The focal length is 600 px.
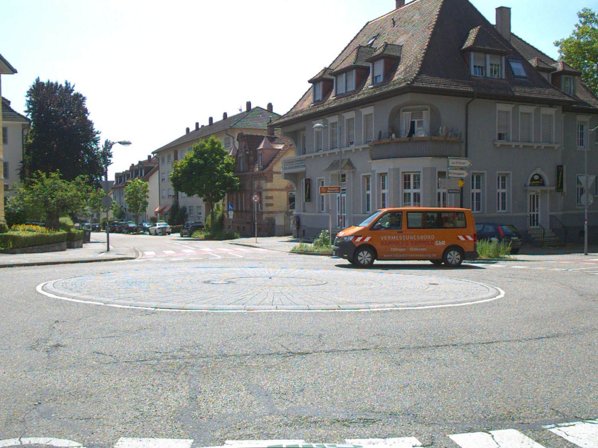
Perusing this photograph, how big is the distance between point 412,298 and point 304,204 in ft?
118

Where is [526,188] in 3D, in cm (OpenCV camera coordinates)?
(1354, -200, 3629)

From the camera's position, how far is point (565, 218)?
4027 cm

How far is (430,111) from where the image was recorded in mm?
33798

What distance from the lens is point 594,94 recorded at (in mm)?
48047

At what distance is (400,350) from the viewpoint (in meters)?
6.73

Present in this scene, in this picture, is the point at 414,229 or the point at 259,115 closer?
the point at 414,229

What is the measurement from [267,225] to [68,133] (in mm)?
19177

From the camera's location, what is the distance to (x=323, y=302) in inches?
384

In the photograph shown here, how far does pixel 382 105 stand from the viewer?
3449cm

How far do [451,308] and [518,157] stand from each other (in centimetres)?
2891

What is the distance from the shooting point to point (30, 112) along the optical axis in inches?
2182

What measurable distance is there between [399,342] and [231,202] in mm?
45865

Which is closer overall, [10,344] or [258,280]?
[10,344]

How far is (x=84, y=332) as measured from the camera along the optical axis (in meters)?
7.53

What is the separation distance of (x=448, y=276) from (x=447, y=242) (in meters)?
4.13

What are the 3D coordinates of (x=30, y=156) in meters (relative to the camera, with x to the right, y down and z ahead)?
(-24.38, -5.80, 54.03)

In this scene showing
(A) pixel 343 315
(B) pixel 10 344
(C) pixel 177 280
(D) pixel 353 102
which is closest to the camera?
(B) pixel 10 344

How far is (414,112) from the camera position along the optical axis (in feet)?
112

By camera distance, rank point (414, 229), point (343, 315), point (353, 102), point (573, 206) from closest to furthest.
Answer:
point (343, 315) < point (414, 229) < point (353, 102) < point (573, 206)

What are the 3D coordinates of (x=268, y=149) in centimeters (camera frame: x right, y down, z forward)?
(-271, -640, 5410)

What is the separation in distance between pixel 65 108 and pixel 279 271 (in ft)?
145

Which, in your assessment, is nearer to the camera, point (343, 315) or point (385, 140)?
point (343, 315)
